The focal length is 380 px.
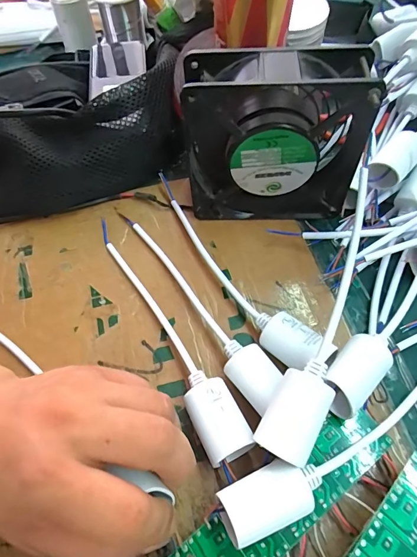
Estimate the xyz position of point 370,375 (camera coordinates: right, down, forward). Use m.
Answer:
(0.093, 0.056, 0.217)

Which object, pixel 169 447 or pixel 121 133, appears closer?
pixel 169 447

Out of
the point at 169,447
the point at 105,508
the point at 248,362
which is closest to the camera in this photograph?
the point at 105,508

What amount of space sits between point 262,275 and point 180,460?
0.15m

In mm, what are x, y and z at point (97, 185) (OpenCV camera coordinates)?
(-96, -80, 324)

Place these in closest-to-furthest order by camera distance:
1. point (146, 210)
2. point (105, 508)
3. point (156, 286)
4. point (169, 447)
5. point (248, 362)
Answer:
point (105, 508)
point (169, 447)
point (248, 362)
point (156, 286)
point (146, 210)

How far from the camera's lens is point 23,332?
27.2cm

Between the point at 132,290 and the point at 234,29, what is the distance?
8.09 inches

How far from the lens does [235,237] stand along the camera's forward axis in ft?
1.02

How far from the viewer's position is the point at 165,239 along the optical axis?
31.1 centimetres

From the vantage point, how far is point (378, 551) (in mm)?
180

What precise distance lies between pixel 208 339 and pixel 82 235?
0.14 m

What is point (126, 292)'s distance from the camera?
0.946 ft

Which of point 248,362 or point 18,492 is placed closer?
point 18,492

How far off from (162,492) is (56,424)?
0.206ft

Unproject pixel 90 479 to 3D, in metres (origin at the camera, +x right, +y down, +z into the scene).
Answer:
(-0.048, 0.082, 0.154)

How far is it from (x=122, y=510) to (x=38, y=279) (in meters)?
0.20

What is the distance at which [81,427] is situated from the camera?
16.4 centimetres

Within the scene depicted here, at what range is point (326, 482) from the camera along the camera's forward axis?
20.8 centimetres

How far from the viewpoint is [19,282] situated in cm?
29.7

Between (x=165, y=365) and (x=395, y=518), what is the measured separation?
15.3cm

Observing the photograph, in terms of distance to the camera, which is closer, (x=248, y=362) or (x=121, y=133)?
(x=248, y=362)

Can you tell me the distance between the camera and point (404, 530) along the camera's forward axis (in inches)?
7.22
